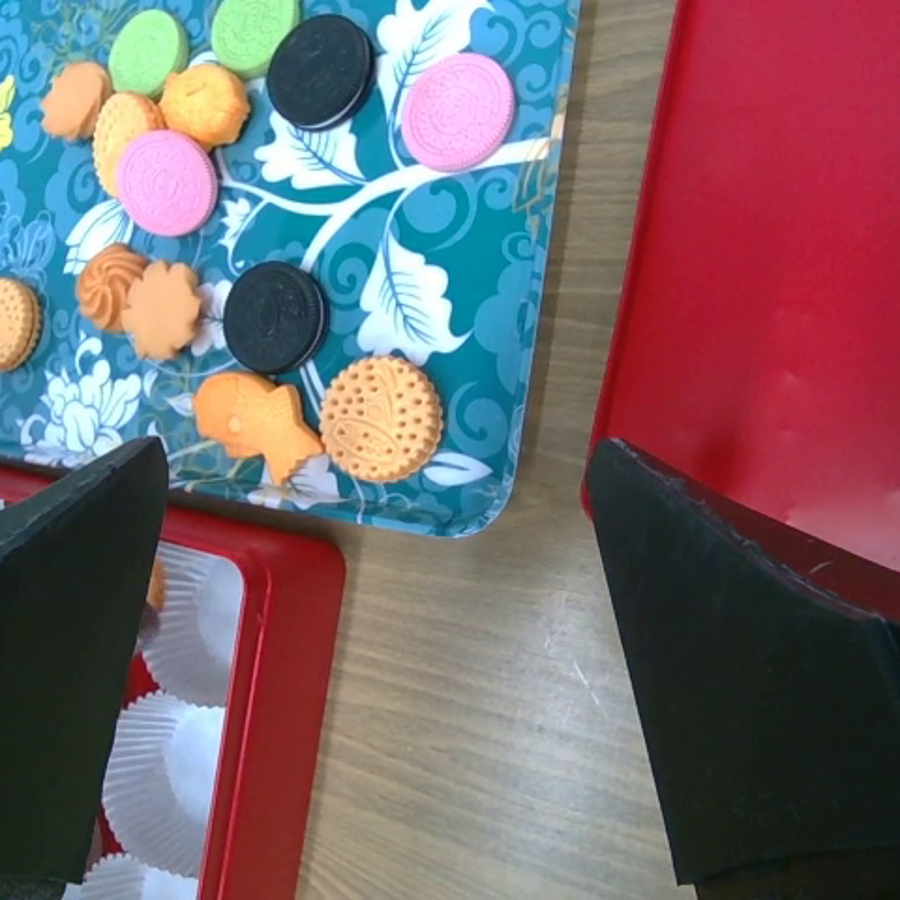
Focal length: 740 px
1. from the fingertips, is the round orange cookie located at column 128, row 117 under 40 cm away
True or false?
True.
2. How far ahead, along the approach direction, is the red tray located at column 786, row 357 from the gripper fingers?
About 8.8 cm.
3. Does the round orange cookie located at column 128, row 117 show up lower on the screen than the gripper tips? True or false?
False.
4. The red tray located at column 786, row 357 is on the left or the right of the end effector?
Right.
